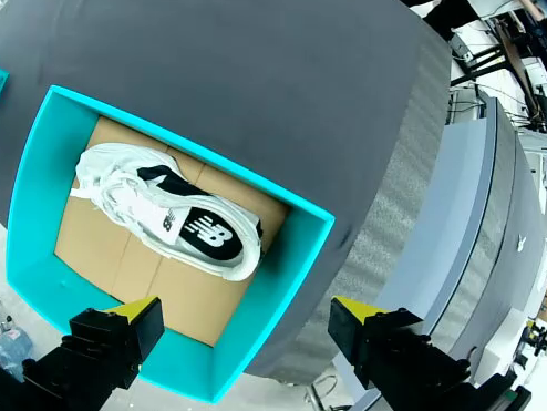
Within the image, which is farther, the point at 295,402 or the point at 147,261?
the point at 295,402

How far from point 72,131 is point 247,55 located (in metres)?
0.303

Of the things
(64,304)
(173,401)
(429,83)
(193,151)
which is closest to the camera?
(193,151)

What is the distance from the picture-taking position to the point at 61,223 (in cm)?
28.9

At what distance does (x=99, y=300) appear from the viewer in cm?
28.5

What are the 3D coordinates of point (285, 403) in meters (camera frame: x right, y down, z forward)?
(0.139, 1.482, 1.295)

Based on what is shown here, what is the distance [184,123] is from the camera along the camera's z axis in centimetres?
32.3

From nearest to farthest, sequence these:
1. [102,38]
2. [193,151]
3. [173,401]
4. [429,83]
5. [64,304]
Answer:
[193,151], [64,304], [102,38], [429,83], [173,401]

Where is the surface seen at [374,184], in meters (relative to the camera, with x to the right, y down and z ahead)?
(0.181, -0.038, 0.389)

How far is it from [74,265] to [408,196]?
0.645 meters

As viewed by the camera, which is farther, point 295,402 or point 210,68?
point 295,402

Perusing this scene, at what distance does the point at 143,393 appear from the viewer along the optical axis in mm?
1111

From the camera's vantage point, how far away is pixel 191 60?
12.35 inches

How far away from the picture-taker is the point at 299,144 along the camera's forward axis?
358 mm

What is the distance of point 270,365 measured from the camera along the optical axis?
38.9 centimetres

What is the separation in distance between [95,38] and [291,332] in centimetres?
69.3

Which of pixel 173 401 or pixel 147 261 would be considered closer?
pixel 147 261

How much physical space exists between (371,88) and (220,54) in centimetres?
27.6

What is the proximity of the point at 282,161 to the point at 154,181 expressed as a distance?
19.1cm

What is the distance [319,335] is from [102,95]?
596mm

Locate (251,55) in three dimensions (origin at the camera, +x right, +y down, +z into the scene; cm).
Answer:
(-2.9, -24.9, 33.1)

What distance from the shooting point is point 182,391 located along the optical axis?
0.224 m

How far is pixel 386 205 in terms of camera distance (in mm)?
401
